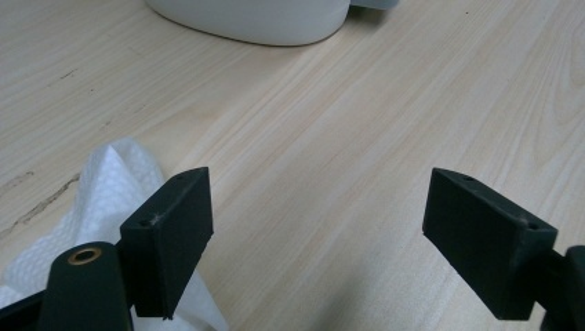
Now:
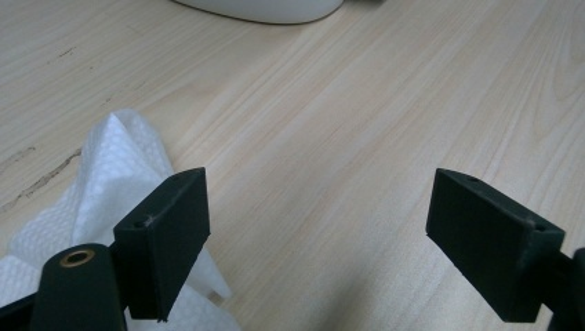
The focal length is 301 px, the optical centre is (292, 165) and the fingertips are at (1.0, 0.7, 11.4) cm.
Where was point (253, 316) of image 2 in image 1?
out of view
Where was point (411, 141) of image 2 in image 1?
[412, 166]
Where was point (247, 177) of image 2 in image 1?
[246, 203]
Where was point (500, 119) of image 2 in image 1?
[501, 144]
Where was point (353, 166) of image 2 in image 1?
[354, 192]
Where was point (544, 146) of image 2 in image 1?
[545, 172]
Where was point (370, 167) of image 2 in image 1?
[370, 194]
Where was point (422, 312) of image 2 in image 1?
out of view
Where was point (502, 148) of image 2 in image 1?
[504, 174]
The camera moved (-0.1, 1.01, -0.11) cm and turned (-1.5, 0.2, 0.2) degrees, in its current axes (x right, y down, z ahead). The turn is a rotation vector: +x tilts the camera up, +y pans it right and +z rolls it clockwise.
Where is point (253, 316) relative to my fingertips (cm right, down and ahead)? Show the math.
In image 1: out of view, so can't triangulate
Depth by eye ~ 12.9 cm
Right of the camera = (x - centre x) * depth / focal length = (253 - 292) * 12.9 / 301 = -1.7 cm
Down from the camera = (y - centre y) * depth / focal length = (316 - 165) * 12.9 / 301 = 6.5 cm
Offset = (right, down, depth) - fingertips = (-1.7, 6.5, 12.9) - (1.0, 0.7, 11.4) = (-2.7, 5.8, 1.5) cm
Between the fingers? no
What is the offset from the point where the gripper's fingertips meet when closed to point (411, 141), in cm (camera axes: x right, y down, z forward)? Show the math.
In image 1: (412, 166)
Lens distortion: small
Corrected for the turn = (412, 166) rotated by (1.5, -0.2, -0.2) degrees = (411, 158)
Disparity in y = 158 - 141 = 17 px
Pixels from centre = 158 - 165 = -7 px
Depth = (focal length * move down - pixels from centre * move ahead) / disparity = (301 * 1.01 - (-7) * (-0.11)) / 17 = (304.01 - 0.77) / 17 = 303.24 / 17 = 17.8 cm
Right of the camera = (x - centre x) * depth / focal length = (411 - 292) * 17.8 / 301 = 7.0 cm
Down from the camera = (y - centre y) * depth / focal length = (141 - 165) * 17.8 / 301 = -1.4 cm
Offset = (right, down, depth) - fingertips = (7.0, -1.4, 17.8) - (1.0, 0.7, 11.4) = (6.0, -2.1, 6.4) cm
Between the fingers? no
